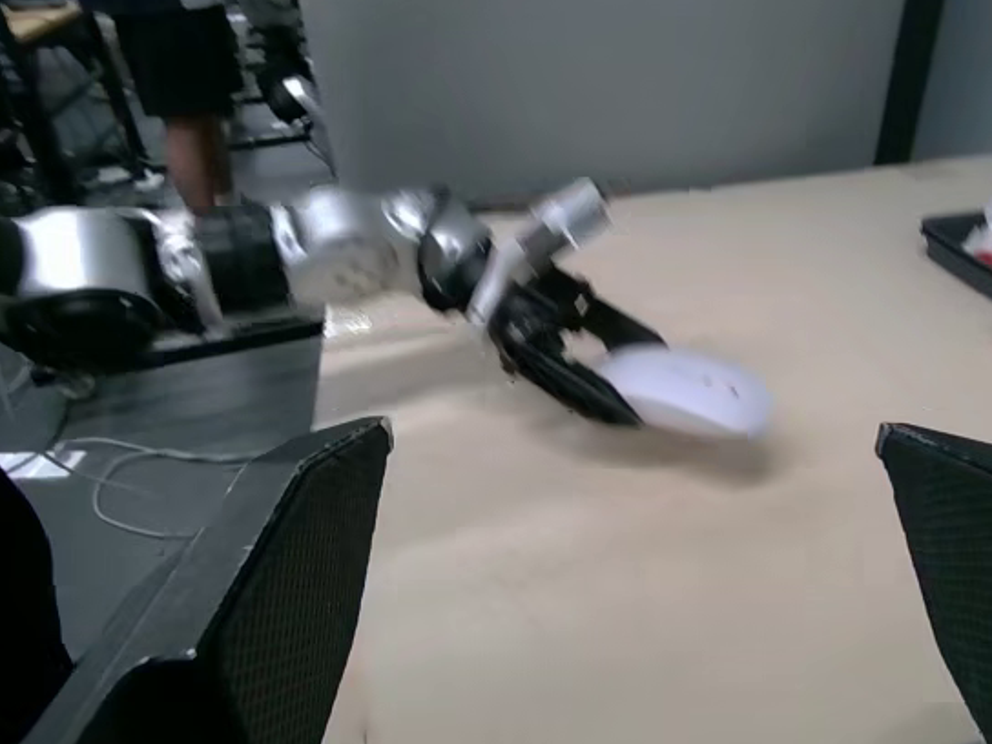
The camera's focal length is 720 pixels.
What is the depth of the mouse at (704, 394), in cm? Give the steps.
Real size ≈ 9.2 cm
Opposite edges: (606, 378), (770, 405)
Size in pixels = √((770 - 606)² + (405 - 378)²) = 166 px
Depth = focal length × real size / size in pixels = 720 × 9.2 / 166 = 39.9 cm
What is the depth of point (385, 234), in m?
0.42
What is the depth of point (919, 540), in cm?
9.4
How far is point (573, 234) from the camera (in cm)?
38.6
